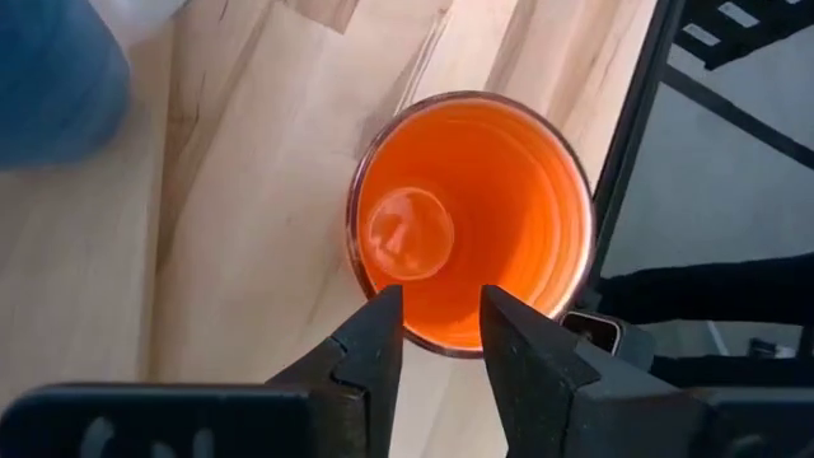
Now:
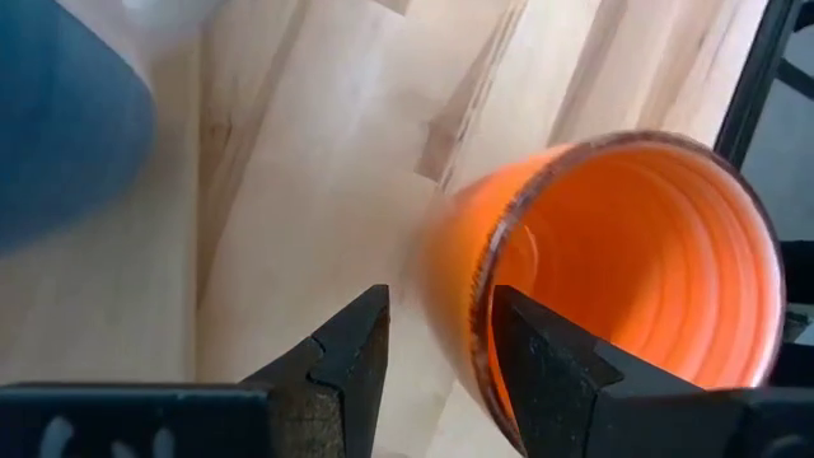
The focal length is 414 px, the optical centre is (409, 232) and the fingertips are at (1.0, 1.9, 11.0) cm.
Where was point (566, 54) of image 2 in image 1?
[479, 68]
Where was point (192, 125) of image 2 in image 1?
[162, 110]
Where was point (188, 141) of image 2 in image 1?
[157, 122]
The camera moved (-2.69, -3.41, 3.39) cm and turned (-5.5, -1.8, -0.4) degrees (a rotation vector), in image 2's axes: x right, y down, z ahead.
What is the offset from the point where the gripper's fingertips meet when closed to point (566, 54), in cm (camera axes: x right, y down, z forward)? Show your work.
In image 1: (479, 68)
Lens distortion: small
Corrected for the turn = (479, 68) rotated by (5.5, 1.8, 0.4) degrees = (497, 19)
Parallax in x = 497 - 566 = -69 px
Pixels from centre = 497 - 409 = 88 px
Depth = (focal length · move right - pixels from centre · move ahead) / parallax = (414 · (-2.69) - 88 · 3.39) / (-69) = (-1113.66 - 298.32) / (-69) = -1411.98 / (-69) = 20.5 cm
Right of the camera = (x - centre x) · depth / focal length = (566 - 409) · 20.5 / 414 = 7.8 cm
Down from the camera = (y - centre y) · depth / focal length = (54 - 232) · 20.5 / 414 = -8.8 cm
From the fingertips = (right, down, depth) - fingertips = (7.8, -8.8, 20.5) - (1.0, 1.9, 11.0) = (6.8, -10.7, 9.5) cm
Is that point where the fingertips would close? no
